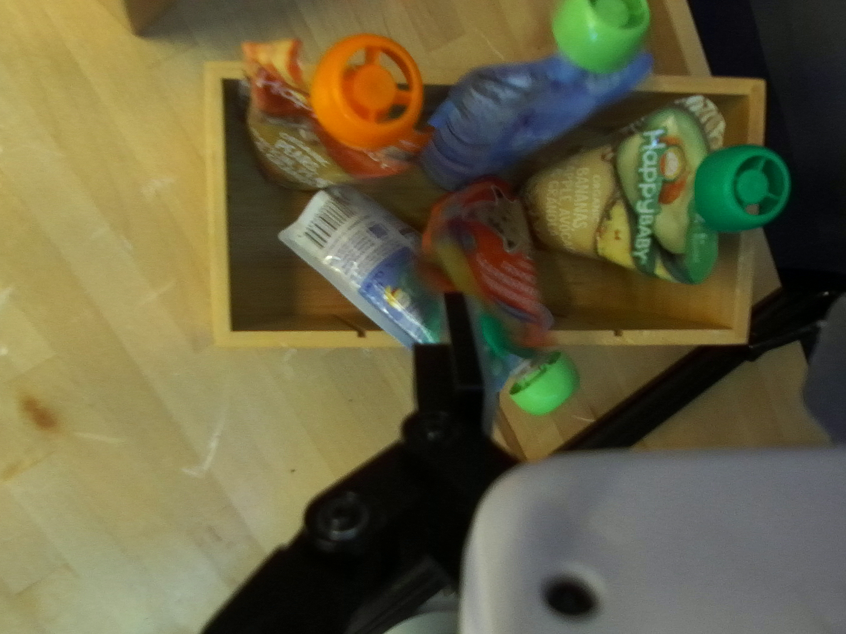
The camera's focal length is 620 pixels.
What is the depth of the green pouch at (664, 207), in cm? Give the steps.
True size: about 7.7 cm
Edges: (622, 129), (703, 280)
Size in pixels = sqrt((703 - 622)^2 + (280 - 129)^2) = 171 px
Distance = focal length * true size / size in pixels = 620 * 7.7 / 171 = 27.9 cm
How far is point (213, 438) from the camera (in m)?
0.343
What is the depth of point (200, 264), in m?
0.329
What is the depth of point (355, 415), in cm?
36.8
